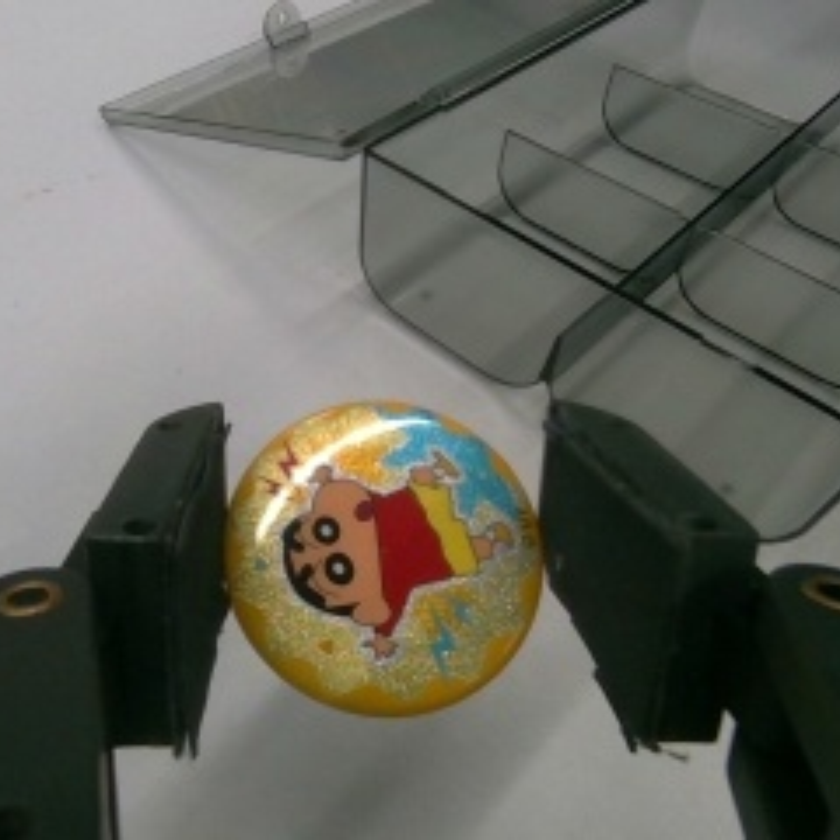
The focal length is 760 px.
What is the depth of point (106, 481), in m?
0.173
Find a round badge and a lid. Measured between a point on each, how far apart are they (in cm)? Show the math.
Round badge: at (383, 544), depth ≈ 8.9 cm
Lid: at (348, 75), depth ≈ 29.0 cm
Offset in the image plane ≈ 14.7 cm
Depth offset = 29.0 − 8.9 = 20.1 cm
Total distance = √(offset in the image plane² + depth offset²) = √(14.7² + 20.1²) = 24.9 cm
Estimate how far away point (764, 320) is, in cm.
20.5
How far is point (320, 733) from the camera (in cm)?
13.9
